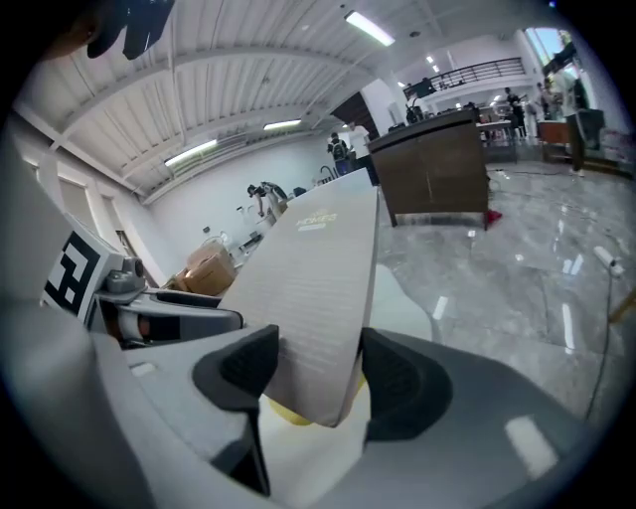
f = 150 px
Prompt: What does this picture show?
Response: A fisheye view from a gripper shows a flat, light grey book-like item between its black fingertips, in a bright room with a shiny floor, a dark wooden cabinet and several people in the background.

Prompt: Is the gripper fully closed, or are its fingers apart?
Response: Its fingers are apart, with an item between them.

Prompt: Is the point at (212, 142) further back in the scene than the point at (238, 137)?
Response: No

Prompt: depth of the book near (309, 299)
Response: 0.11 m

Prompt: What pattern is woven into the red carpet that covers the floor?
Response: The floor isn't covered in red carpet; it is shiny and grey.

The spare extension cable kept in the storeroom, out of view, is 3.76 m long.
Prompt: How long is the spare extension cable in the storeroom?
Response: It is 3.76 m long.

